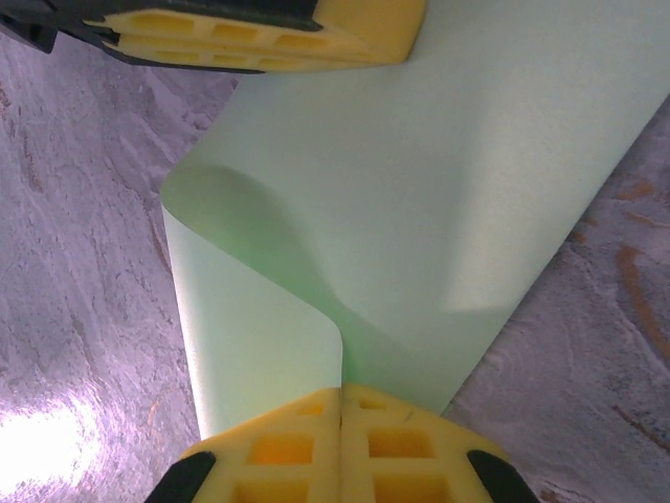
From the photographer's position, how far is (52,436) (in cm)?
16.8

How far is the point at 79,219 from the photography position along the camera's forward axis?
163 millimetres

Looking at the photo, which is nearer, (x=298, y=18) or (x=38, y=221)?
(x=298, y=18)

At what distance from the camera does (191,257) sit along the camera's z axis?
0.411ft

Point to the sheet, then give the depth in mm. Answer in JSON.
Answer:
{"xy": [439, 188], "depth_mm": 91}

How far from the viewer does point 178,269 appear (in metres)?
0.129

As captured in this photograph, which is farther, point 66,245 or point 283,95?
point 66,245

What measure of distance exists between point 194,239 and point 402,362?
0.072 meters

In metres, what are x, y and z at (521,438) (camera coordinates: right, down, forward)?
(0.038, 0.038, 0.083)

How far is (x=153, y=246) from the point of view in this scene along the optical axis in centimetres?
14.0

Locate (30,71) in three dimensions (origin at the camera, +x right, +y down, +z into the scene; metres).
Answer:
(-0.140, -0.083, 0.185)

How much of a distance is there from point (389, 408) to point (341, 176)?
0.055 m

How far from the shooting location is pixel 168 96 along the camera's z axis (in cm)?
13.9

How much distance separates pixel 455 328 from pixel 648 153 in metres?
0.049

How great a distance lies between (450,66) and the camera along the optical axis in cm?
9.0

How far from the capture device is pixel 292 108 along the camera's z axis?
4.36 inches

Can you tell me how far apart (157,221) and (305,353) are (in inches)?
2.86

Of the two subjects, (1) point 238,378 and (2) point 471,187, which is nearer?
(2) point 471,187
